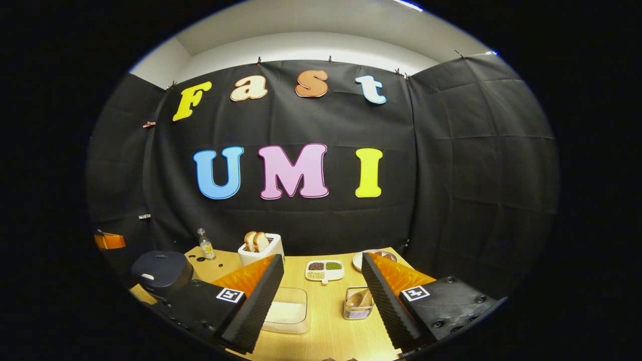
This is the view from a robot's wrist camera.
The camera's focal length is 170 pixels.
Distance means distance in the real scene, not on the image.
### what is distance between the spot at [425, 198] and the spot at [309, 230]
roughly 74.2 centimeters

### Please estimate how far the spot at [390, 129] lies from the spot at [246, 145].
roughly 87.0 centimeters

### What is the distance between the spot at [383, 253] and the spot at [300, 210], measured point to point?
roughly 48.5 centimeters

